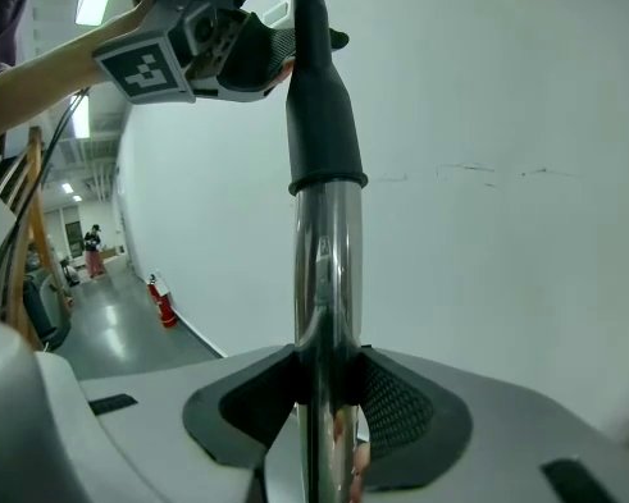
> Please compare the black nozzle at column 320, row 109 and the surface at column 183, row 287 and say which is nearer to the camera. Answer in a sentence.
The nearer one is the black nozzle at column 320, row 109.
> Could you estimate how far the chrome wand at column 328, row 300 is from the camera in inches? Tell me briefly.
3.7 in from the camera.
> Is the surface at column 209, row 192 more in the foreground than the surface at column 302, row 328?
No
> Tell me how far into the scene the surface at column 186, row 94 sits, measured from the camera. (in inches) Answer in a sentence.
The camera is 4.4 in from the surface at column 186, row 94.
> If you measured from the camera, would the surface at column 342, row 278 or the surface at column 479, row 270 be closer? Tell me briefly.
Should be the surface at column 342, row 278.
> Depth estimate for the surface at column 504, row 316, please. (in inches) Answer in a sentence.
The camera is 9.4 in from the surface at column 504, row 316.
